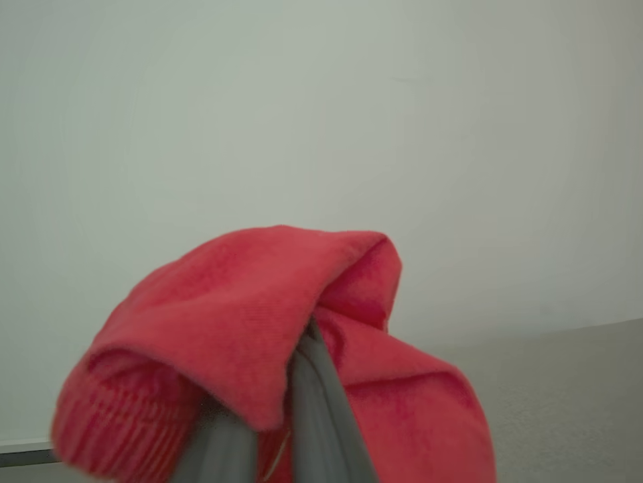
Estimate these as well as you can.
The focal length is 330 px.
**Question:** Which one is more distant from the lens: pixel (77,176) or pixel (626,422)?
**Answer:** pixel (77,176)

**Question:** How far does the camera sit from pixel (478,355)? (Unit: centimetres) Number only.
**Answer:** 53.7

**Question:** closer to camera: pixel (3,25) or pixel (396,23)?
**Answer:** pixel (3,25)

**Question:** So is pixel (540,316) further from the camera than 64 centimeters, would you say?
**Answer:** yes

**Question:** Work out how far pixel (442,164) is from the camera's viewpoint. (Unit: centimetres) Number only.
**Answer:** 76.1

**Question:** In the actual world, pixel (3,25) is how far from pixel (396,23)? (Unit: centimetres) Number only.
**Answer:** 69.9

